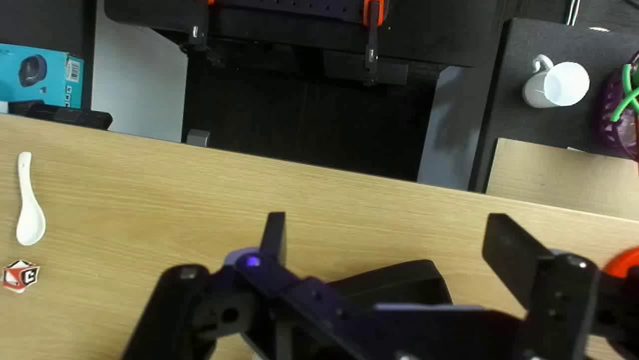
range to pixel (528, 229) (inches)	21
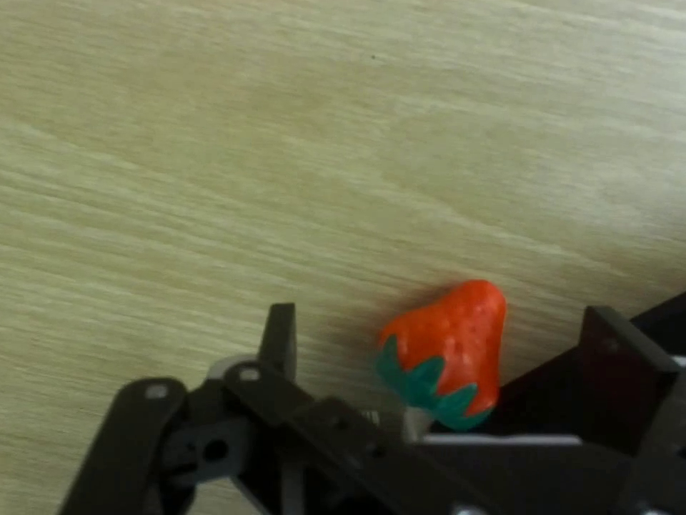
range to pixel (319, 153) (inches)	7
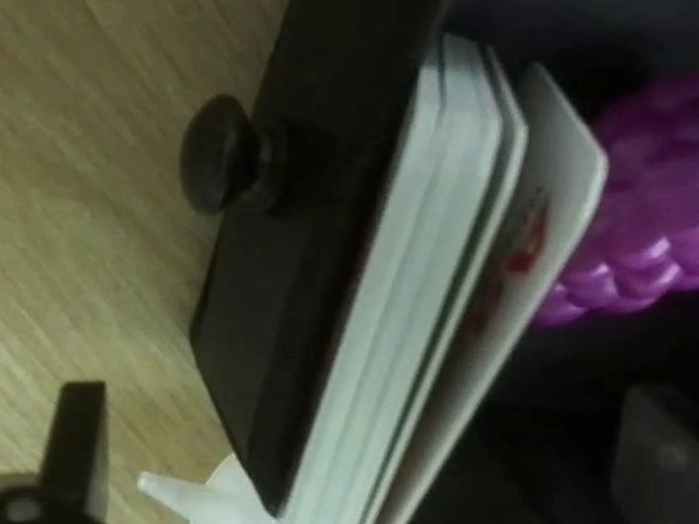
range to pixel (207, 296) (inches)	9
